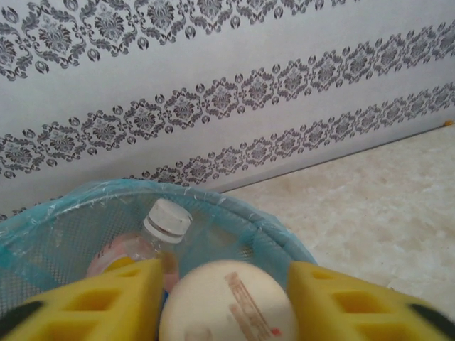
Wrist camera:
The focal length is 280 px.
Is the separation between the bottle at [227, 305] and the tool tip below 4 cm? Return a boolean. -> True
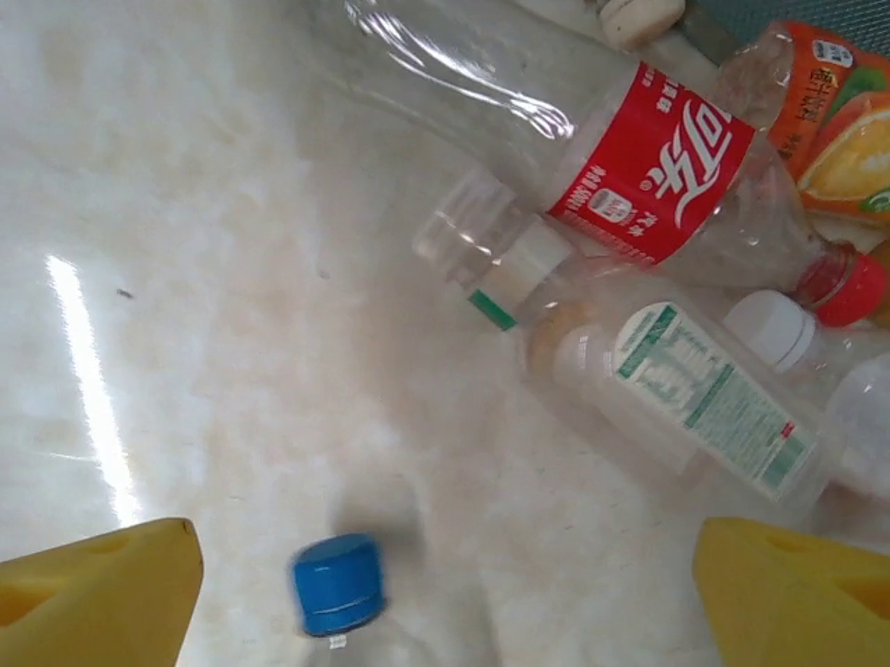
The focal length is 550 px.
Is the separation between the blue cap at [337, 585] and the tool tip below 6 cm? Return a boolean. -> False
